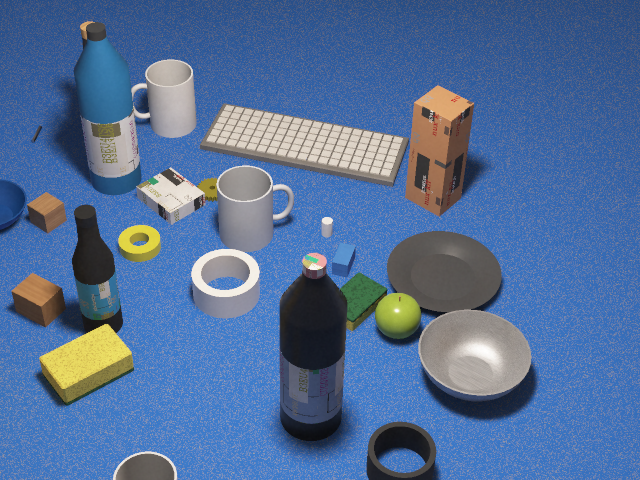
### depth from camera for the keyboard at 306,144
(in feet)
6.7

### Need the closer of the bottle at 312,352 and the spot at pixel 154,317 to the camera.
bottle at 312,352

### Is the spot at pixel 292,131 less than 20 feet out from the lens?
Yep

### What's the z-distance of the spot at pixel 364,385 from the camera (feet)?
5.4

